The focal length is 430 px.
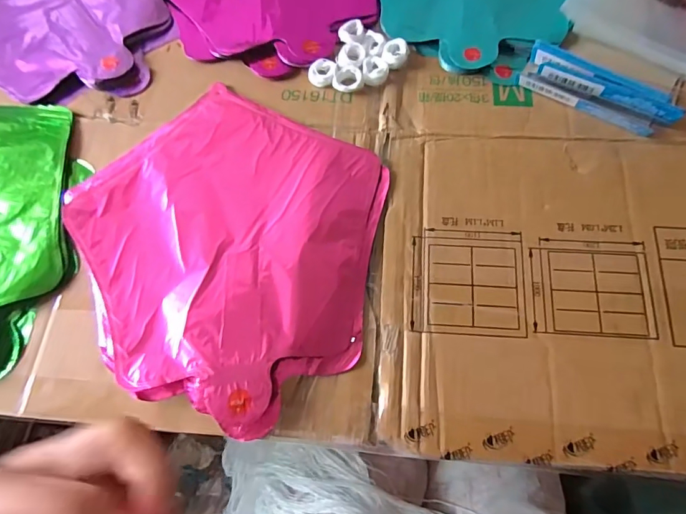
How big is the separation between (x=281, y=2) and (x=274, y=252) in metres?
0.267

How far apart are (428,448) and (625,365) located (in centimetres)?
14.8

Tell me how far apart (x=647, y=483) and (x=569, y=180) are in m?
0.563

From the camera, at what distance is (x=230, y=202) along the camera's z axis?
0.346 metres

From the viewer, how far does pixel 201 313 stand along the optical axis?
310mm

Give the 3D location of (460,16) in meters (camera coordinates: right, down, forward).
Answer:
(0.110, -0.225, 0.398)

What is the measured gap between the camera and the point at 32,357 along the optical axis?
0.324m

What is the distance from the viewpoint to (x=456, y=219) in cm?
33.2

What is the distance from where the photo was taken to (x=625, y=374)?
0.942 feet

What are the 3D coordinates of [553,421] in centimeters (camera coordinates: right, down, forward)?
(14.0, 10.9, 28.1)

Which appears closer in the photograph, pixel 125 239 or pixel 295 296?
pixel 295 296

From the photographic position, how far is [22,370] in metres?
0.321

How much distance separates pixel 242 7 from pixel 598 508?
680 mm

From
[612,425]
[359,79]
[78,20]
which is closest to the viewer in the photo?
[612,425]

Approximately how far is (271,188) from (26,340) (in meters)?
0.213

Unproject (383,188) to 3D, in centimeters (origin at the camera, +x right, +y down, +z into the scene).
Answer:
(3.3, -5.5, 34.3)

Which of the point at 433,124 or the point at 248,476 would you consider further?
the point at 248,476

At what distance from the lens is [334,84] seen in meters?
0.381

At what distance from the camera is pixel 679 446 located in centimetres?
27.0

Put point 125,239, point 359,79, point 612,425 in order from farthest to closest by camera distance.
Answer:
point 359,79 > point 125,239 > point 612,425

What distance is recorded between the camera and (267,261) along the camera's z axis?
1.056 ft

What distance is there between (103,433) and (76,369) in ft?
0.560

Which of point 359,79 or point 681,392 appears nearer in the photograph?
point 681,392
